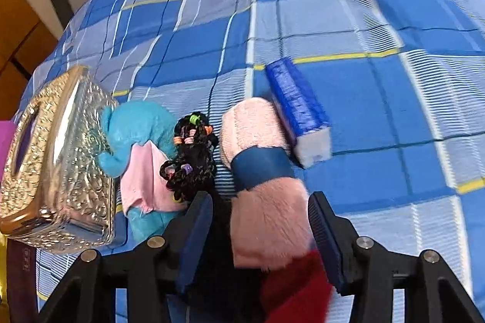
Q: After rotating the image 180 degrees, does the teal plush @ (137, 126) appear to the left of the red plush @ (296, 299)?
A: no
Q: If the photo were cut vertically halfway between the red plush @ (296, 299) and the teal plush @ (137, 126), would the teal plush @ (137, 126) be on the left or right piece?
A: left
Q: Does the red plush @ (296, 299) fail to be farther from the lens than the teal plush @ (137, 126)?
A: yes
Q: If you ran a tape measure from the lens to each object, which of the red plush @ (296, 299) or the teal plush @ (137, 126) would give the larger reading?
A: the teal plush
